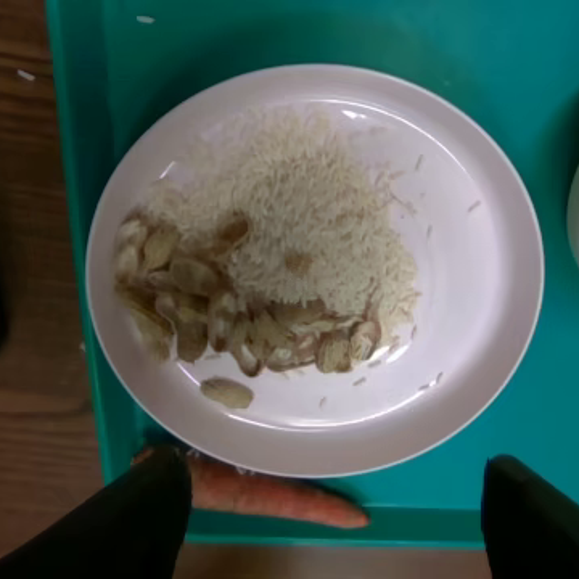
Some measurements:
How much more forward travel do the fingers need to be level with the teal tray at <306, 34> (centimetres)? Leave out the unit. 14.3
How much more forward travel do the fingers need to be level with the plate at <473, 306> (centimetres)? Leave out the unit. 14.0
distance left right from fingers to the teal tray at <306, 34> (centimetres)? left 1.1
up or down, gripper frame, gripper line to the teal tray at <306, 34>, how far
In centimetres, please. up 7.3
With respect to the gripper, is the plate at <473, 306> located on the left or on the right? right
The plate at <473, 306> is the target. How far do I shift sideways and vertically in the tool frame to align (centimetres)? right 6.2 / down 3.8
